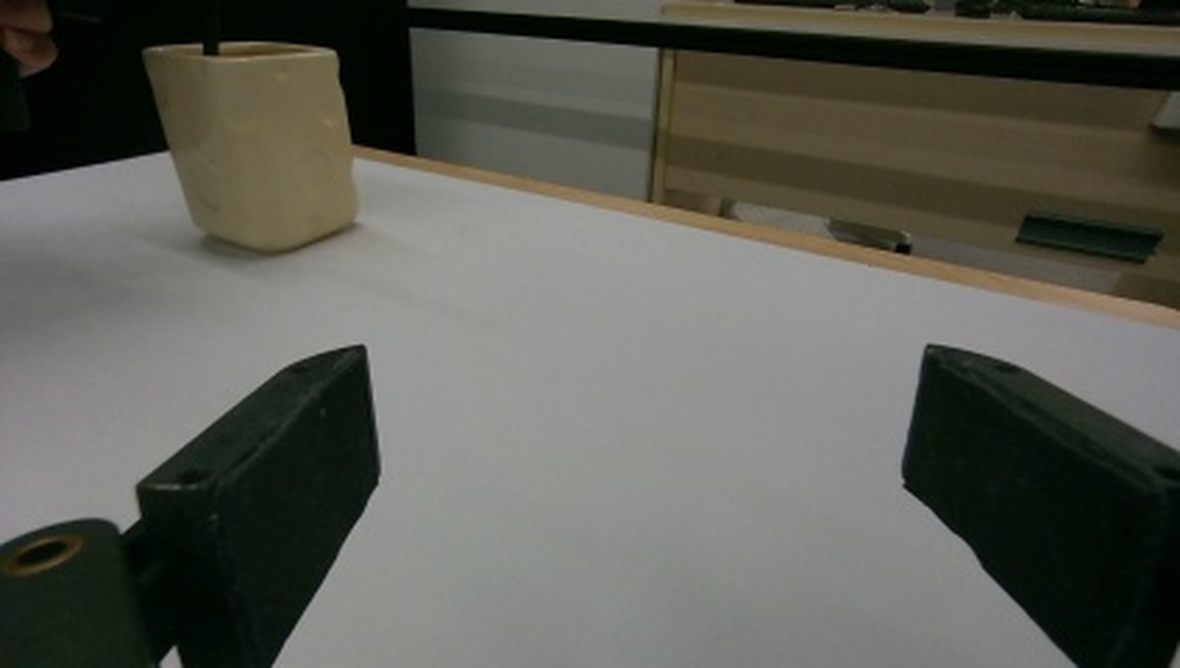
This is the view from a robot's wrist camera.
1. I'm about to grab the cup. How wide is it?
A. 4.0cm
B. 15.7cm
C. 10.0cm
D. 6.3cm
C
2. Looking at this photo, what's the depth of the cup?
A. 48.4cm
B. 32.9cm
B
